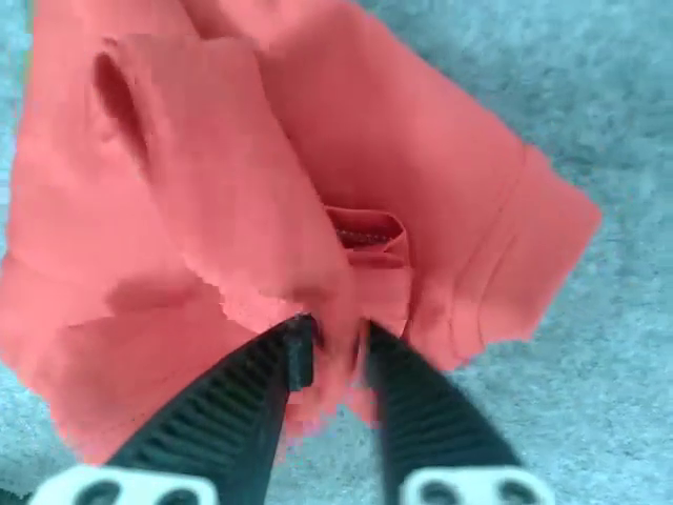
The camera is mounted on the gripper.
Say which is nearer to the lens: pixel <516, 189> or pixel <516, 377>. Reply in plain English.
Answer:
Of pixel <516, 189> and pixel <516, 377>, nearest the camera position is pixel <516, 189>.
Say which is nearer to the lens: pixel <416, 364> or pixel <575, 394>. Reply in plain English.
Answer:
Of pixel <416, 364> and pixel <575, 394>, nearest the camera position is pixel <416, 364>.
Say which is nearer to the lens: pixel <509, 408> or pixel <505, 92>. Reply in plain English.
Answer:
Of pixel <509, 408> and pixel <505, 92>, nearest the camera position is pixel <505, 92>.
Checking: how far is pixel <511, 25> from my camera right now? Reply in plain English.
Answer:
The distance between the lens and pixel <511, 25> is 135 mm.
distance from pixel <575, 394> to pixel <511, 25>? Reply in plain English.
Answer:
Taking depth into account, pixel <575, 394> and pixel <511, 25> are 150 mm apart.
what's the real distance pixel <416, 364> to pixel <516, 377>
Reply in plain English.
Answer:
Straight-line distance, pixel <416, 364> to pixel <516, 377>: 108 mm.
